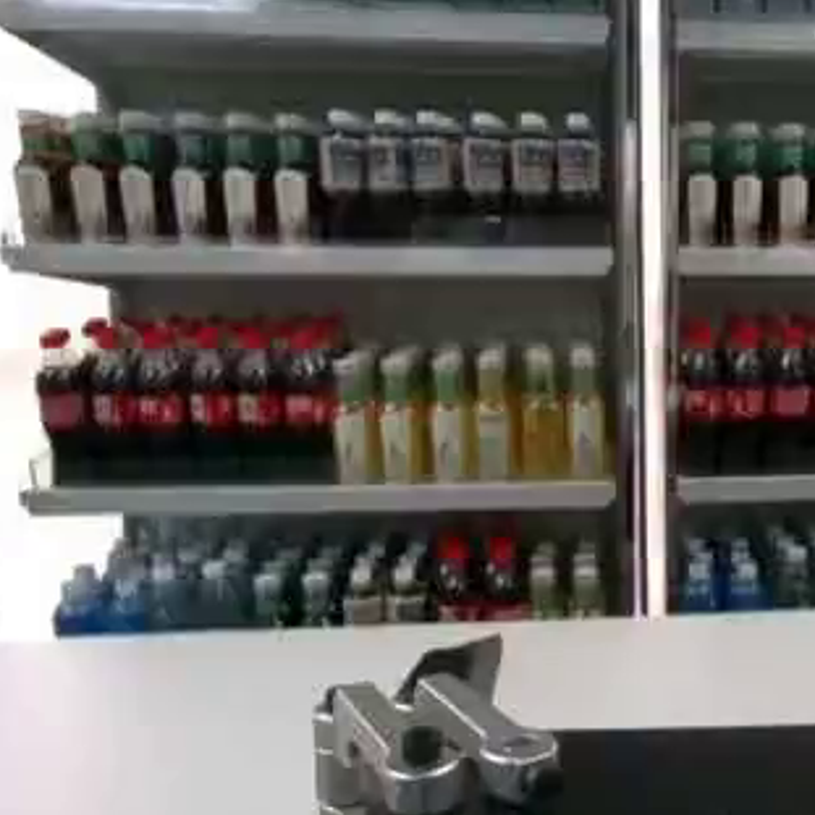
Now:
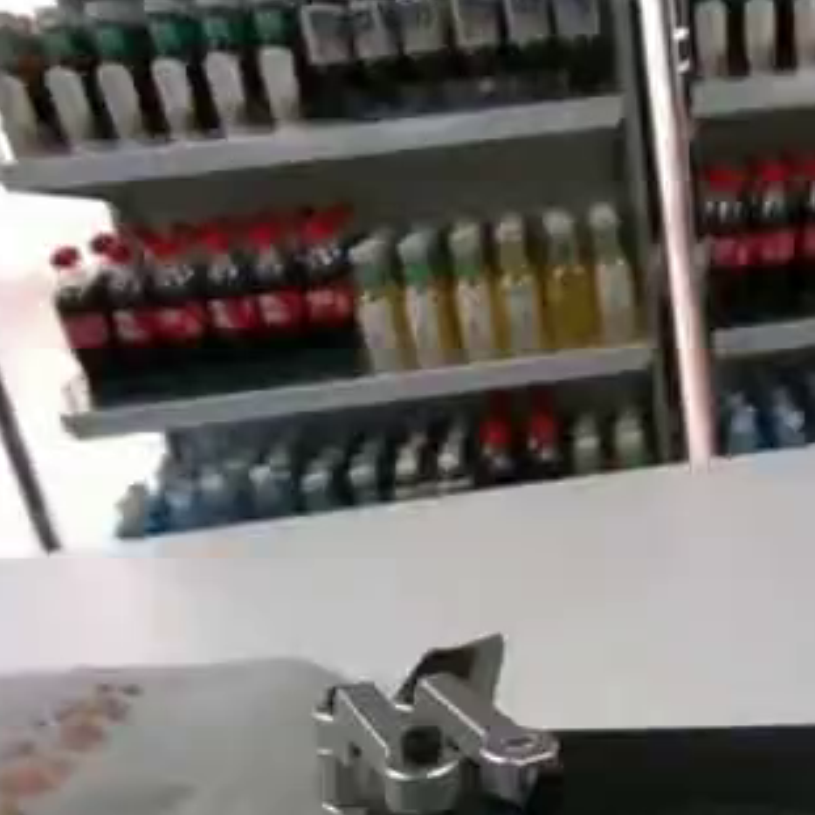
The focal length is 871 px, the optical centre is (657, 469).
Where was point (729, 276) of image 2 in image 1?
[698, 425]
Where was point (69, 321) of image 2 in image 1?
[47, 398]
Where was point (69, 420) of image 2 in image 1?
[28, 495]
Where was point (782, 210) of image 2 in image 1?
[754, 368]
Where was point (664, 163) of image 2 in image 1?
[646, 313]
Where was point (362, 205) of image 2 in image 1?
[354, 320]
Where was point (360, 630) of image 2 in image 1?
[263, 763]
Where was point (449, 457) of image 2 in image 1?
[405, 572]
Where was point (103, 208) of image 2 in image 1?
[104, 296]
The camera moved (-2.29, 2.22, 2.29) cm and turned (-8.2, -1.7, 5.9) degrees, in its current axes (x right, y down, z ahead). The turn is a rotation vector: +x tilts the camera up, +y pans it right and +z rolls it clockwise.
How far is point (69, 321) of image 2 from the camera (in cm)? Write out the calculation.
Same point in image 1: (47, 398)
Lens distortion: too large to triangulate
Estimated depth: about 126.7 cm
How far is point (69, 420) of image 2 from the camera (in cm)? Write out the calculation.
Same point in image 1: (28, 495)
Lens distortion: too large to triangulate
Estimated depth: about 129.3 cm
